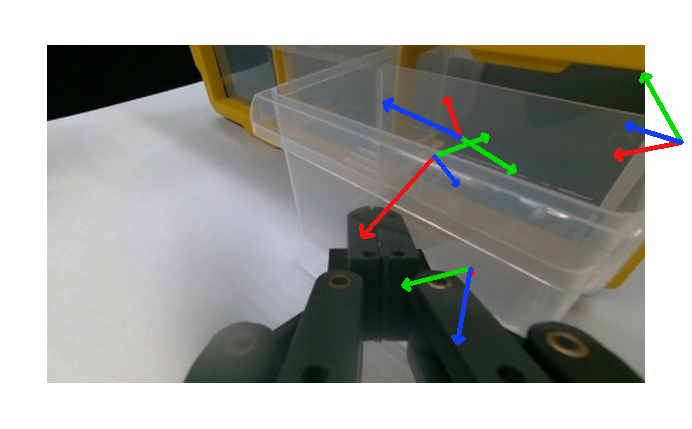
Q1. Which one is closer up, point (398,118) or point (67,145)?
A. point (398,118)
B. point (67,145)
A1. A

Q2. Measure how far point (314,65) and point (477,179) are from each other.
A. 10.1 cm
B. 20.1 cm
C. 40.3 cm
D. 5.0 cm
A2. B

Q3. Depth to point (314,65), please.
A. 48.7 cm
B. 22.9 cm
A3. B

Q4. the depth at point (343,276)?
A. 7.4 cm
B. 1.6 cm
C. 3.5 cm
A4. A

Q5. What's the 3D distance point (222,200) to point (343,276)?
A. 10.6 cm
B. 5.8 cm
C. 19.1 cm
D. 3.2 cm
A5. C

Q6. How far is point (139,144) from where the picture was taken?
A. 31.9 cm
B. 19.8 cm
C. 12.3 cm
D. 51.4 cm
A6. A

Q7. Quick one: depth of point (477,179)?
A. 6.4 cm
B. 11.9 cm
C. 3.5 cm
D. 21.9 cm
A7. A

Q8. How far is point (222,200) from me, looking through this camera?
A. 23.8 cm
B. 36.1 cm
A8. A

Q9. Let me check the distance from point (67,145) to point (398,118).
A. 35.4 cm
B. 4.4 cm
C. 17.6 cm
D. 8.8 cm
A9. A

